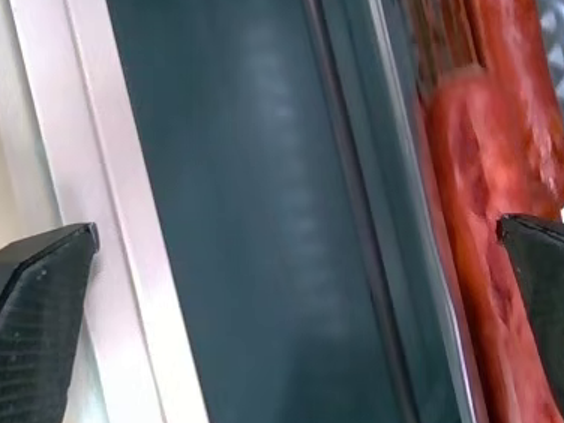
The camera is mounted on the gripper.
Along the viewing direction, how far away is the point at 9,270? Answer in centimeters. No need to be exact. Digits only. 7
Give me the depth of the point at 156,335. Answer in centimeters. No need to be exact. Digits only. 11
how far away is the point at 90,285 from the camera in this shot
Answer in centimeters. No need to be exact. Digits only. 11
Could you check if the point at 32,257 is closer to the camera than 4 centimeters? No.
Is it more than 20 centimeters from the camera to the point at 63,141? No.
